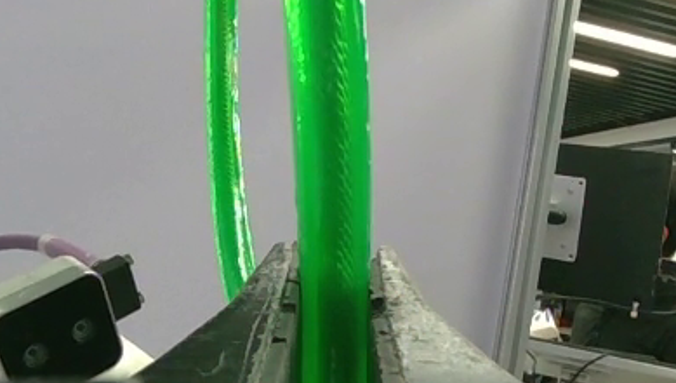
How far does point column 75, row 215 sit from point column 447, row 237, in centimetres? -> Close to 42.4 cm.
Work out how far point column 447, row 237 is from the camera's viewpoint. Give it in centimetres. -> Close to 89.2 cm.
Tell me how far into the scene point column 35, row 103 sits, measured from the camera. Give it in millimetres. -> Maybe 810 mm.
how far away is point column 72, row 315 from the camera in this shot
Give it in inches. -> The camera is 10.8 in from point column 72, row 315.
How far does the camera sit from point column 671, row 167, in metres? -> Approximately 0.976 m.
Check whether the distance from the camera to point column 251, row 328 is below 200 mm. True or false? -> true
